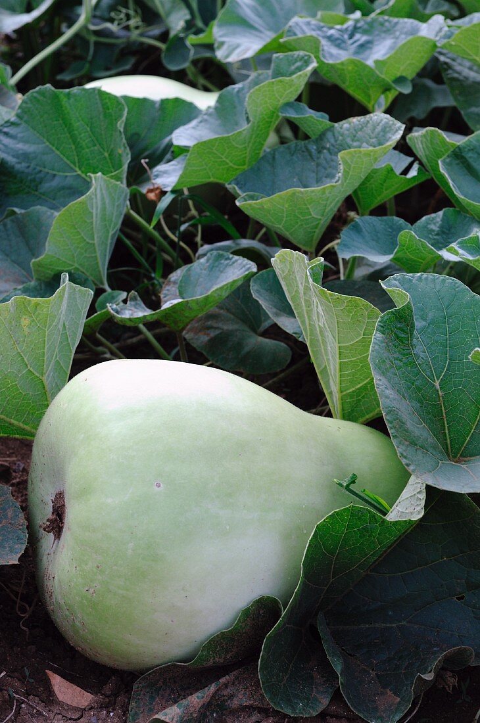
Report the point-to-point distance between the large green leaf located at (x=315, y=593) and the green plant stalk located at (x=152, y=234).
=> It's about 50.1 centimeters.
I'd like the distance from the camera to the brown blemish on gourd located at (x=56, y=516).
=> Roughly 85.9 centimeters.
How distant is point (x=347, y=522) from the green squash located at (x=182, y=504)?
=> Just about 11.6 centimeters.
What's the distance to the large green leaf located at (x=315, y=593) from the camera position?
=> Around 83.3 centimeters.
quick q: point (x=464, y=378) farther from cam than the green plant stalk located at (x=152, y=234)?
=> nope
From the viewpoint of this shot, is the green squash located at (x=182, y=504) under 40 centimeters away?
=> nope
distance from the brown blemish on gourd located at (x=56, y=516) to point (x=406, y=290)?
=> The distance is about 31.2 centimeters.
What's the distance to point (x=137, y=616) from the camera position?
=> Maybe 79.6 centimeters.
